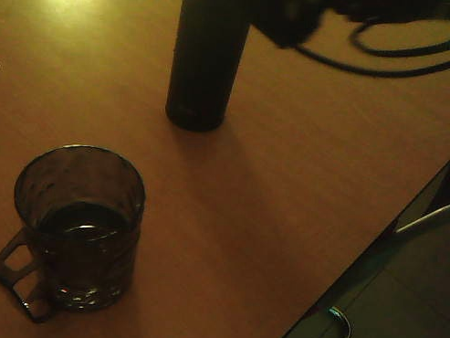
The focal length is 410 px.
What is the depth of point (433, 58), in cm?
58.6
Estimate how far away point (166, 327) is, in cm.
30.5
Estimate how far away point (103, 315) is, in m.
0.31
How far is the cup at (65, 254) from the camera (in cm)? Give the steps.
Physical span ≈ 12.9 cm
Edge pixels: (46, 318), (100, 147)
Span in the image = sqrt((100 - 46)^2 + (318 - 147)^2) = 179 px
Distance from the camera = focal length * physical span / span in the image = 410 * 12.9 / 179 = 29.5 cm
